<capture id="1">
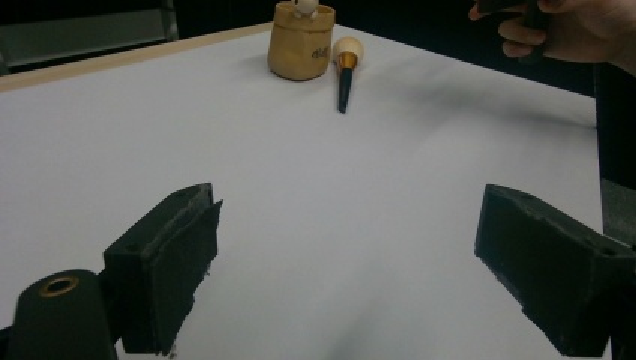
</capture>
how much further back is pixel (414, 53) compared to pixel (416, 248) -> 13.0 inches
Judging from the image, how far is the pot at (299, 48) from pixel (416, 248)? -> 10.8 inches
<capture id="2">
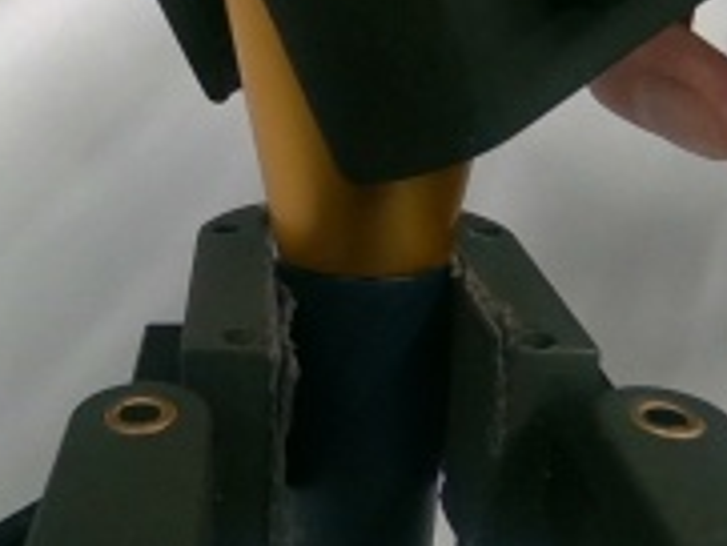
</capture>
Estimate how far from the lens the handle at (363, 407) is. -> 3.3 inches
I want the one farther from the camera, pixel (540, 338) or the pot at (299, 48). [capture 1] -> the pot at (299, 48)
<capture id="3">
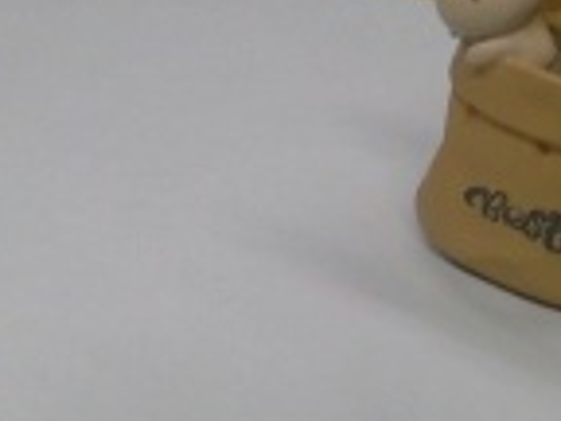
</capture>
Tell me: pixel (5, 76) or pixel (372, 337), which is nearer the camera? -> pixel (372, 337)
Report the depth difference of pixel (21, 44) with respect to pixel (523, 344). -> 6.8 inches
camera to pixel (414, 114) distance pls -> 13.7 inches
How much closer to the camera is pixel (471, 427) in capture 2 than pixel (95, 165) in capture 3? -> 10.0 inches
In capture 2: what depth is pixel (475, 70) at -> 2.2 inches
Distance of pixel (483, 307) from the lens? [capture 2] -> 3.2 inches
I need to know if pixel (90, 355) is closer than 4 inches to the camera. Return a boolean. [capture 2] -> false
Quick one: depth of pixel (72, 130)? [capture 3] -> 14.0 inches
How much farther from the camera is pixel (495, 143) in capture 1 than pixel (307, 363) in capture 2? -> 10.5 inches
